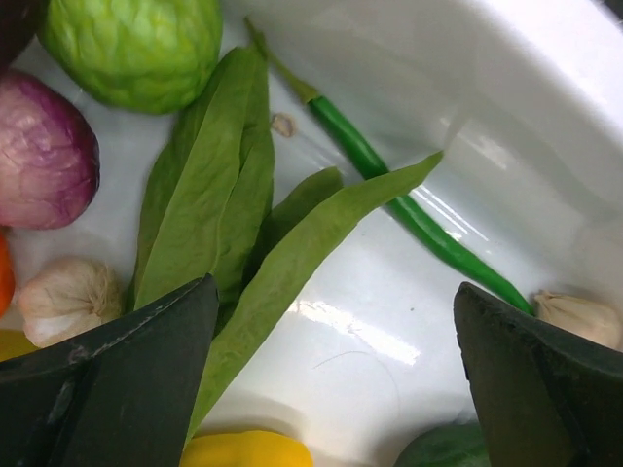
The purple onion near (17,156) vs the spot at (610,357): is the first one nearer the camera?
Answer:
nope
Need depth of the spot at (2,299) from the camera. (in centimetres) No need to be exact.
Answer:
about 21 centimetres
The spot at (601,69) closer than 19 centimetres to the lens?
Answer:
yep
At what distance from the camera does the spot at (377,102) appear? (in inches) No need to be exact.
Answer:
about 8 inches
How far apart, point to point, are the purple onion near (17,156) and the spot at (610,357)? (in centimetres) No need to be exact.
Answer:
about 21 centimetres
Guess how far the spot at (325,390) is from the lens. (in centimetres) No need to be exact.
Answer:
about 27 centimetres
